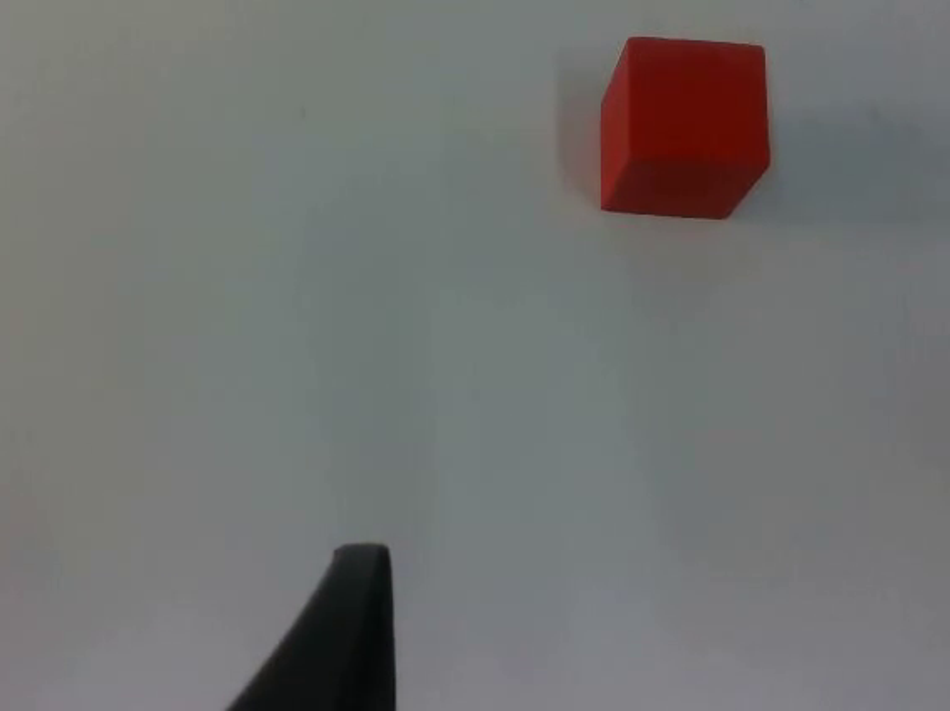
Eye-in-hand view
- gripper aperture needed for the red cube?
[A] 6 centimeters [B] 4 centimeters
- A
